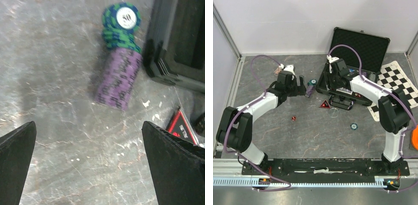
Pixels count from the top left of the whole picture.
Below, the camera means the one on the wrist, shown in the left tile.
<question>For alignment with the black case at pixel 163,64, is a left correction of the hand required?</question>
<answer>No</answer>
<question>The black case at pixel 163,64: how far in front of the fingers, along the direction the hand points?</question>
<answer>0.081 m</answer>
